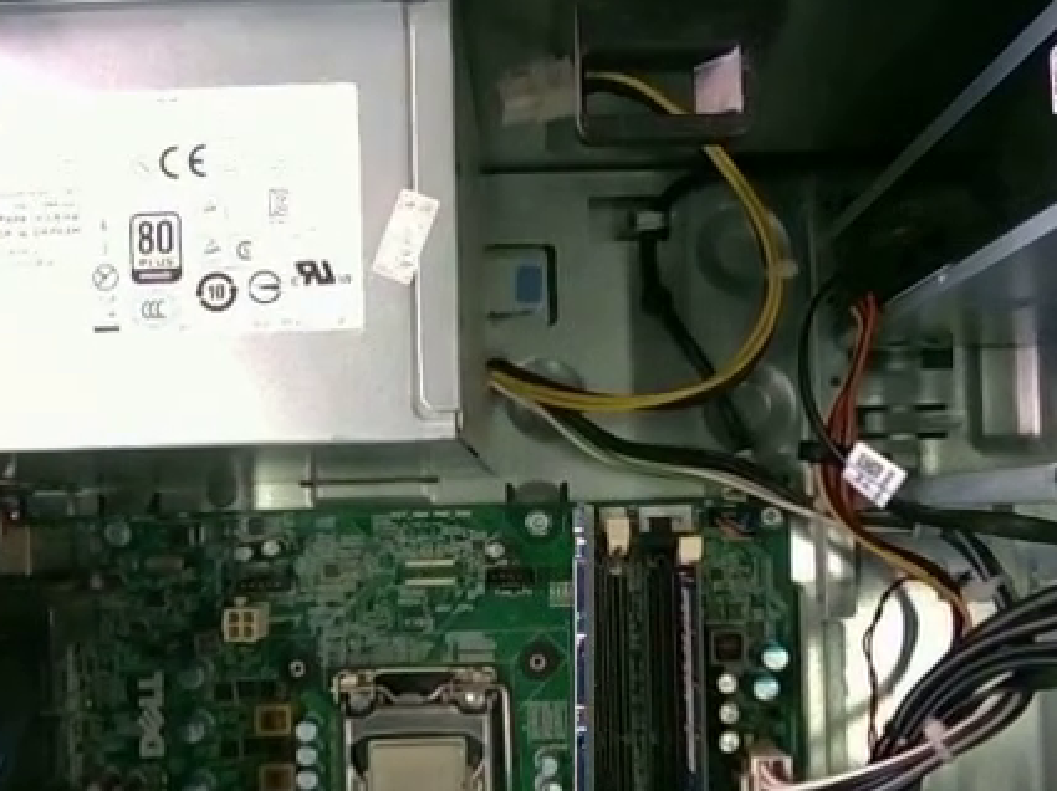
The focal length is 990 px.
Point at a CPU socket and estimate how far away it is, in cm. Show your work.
Pixel: (416, 722)
Edge pixels: (349, 779), (498, 779)
Size in the image = 498 - 349 = 149 px
Actual size ≈ 4.5 cm
Distance from the camera = focal length * actual size / size in the image = 990 * 4.5 / 149 = 29.9 cm
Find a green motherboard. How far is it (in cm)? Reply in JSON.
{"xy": [322, 717], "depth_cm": 30.5}
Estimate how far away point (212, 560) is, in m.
0.308
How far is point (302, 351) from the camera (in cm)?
16.7
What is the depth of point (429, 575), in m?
0.308
